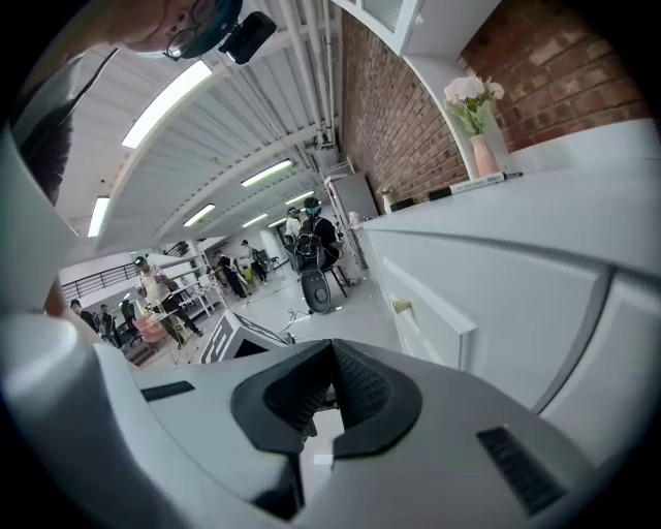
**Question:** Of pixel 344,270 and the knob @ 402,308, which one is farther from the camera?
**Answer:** Pixel 344,270.

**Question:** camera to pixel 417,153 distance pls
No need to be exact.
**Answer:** About 35 inches.

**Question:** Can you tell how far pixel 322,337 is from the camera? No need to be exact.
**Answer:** About 48 inches.

